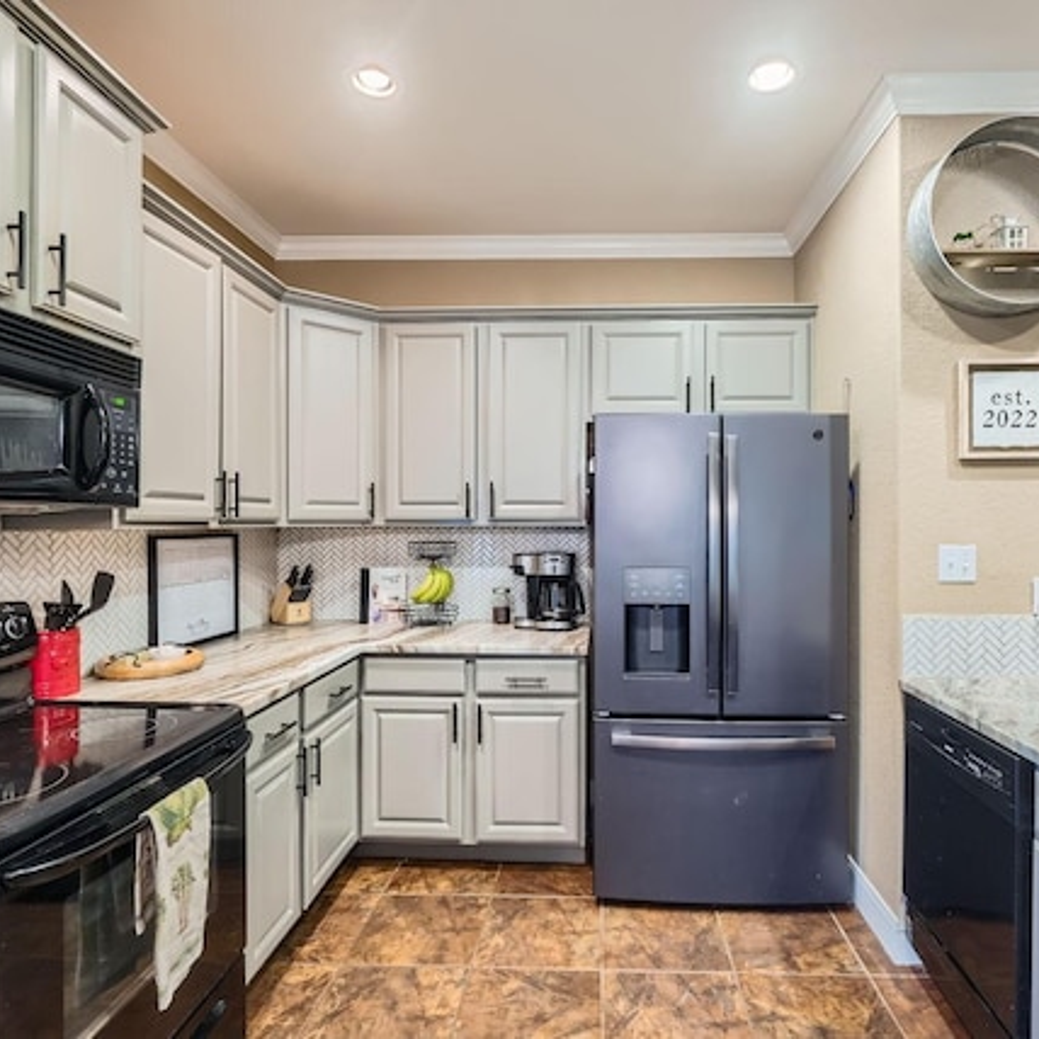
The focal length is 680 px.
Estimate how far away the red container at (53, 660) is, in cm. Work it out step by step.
Edges: (56, 630), (56, 700)
Physical span ≈ 18.9 cm
Span in pixels = 700 - 630 = 70 px
Distance = focal length · physical span / span in pixels = 680 · 18.9 / 70 = 183.6 cm
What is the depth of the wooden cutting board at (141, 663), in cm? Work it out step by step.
Edges: (91, 669), (205, 658)
Physical span ≈ 34.8 cm
Span in pixels = √((205 - 91)² + (669 - 658)²) = 115 px
Distance = focal length · physical span / span in pixels = 680 · 34.8 / 115 = 205.8 cm
